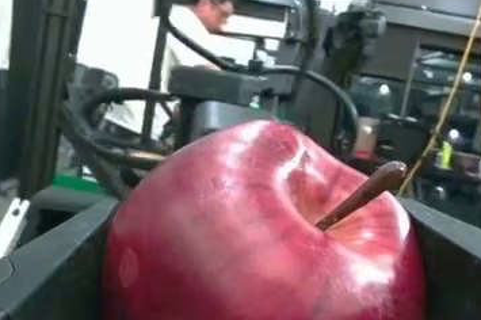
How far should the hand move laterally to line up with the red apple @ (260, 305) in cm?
left 0.5 cm
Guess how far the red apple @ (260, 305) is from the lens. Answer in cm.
6.7 cm
